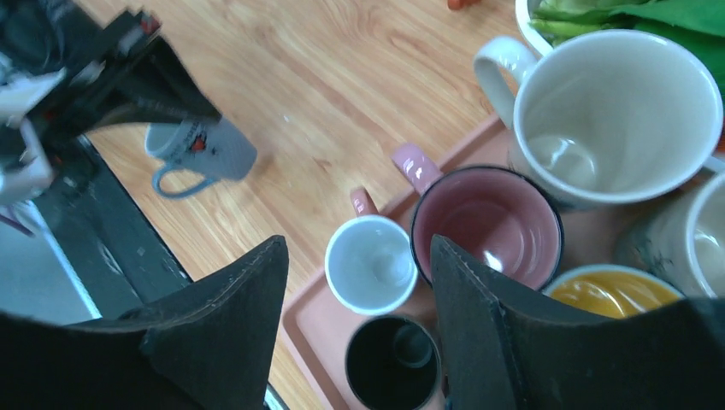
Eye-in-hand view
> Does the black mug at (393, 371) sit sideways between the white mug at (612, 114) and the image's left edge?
yes
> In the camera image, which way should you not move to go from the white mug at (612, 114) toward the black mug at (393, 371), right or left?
right
